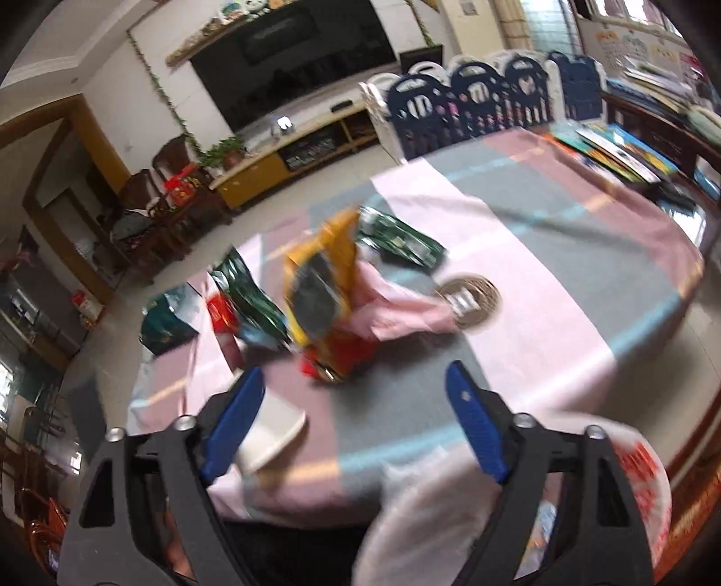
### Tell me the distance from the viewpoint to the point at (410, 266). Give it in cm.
Approximately 36.3 centimeters

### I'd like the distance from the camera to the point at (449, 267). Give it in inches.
Approximately 13.2 inches

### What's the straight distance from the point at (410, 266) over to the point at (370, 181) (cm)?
Approximately 30.6 centimeters

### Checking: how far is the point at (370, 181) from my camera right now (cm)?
Approximately 58.1 centimeters

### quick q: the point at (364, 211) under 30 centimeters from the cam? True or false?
False

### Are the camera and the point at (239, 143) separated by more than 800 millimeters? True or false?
True

